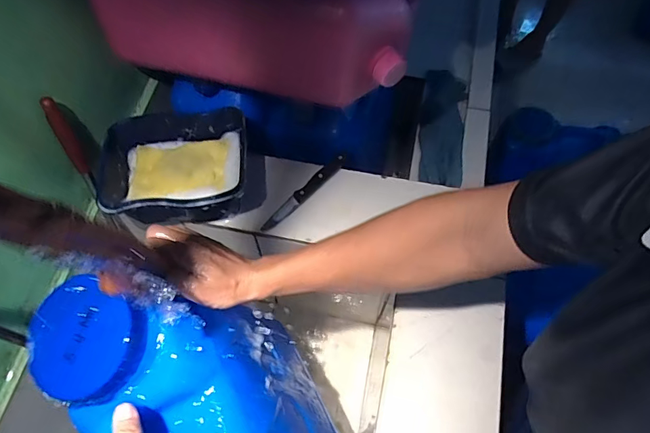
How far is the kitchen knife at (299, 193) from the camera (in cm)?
64.2
